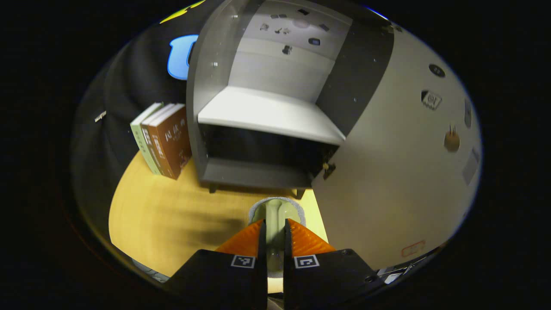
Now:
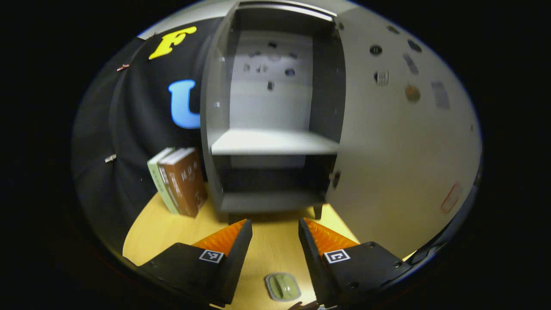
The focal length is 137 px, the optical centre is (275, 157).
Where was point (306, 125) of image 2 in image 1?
[314, 98]
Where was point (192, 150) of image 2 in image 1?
[180, 106]
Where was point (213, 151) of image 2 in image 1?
[200, 119]
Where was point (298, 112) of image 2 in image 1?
[310, 83]
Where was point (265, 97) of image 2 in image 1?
[277, 59]
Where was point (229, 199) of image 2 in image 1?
[213, 169]
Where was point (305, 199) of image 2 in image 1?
[291, 179]
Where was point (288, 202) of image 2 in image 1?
[273, 180]
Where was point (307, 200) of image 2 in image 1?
[293, 181]
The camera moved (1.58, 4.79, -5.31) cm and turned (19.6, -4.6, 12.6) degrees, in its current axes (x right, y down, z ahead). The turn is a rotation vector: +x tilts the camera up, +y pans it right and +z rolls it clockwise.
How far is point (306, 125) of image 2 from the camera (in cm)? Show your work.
Match in image 1: (314, 98)
Lens distortion: too large to triangulate
Depth by eye ~ 63.4 cm
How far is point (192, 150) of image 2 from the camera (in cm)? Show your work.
Match in image 1: (180, 106)
Lens distortion: too large to triangulate
Depth by eye ~ 46.2 cm
